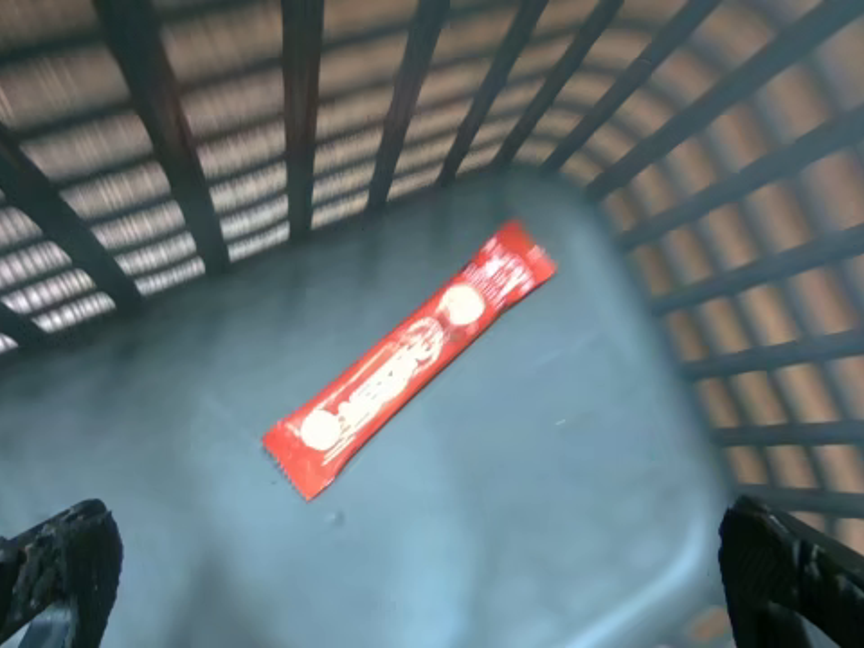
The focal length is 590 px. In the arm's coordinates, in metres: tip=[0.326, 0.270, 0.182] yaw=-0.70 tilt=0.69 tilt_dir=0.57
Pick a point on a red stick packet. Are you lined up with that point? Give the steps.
Red stick packet: at (323, 432)
Where the gripper would land if it went straight down: (332, 478)
Gap right in the image ≈ -0.005 m
Gap up in the image ≈ 0.018 m
Image right, in the arm's axes = (cos(yaw), sin(yaw)) = (cos(-0.70), sin(-0.70)) = (0.765, -0.644)
Image up, in the arm's axes = (-sin(yaw), cos(yaw)) = (0.644, 0.765)
Move = gap right * image right + gap up * image up = -0.005 * (0.765, -0.644) + 0.018 * (0.644, 0.765) = (0.008, 0.017) m
Goal = tip + move = (0.326, 0.270) + (0.008, 0.017) = (0.334, 0.287) m
Length of the move = sqrt(0.008^2 + 0.017^2) = 0.019 m
Lined up (within 0.02 m)? 0.019 < 0.02, so yes
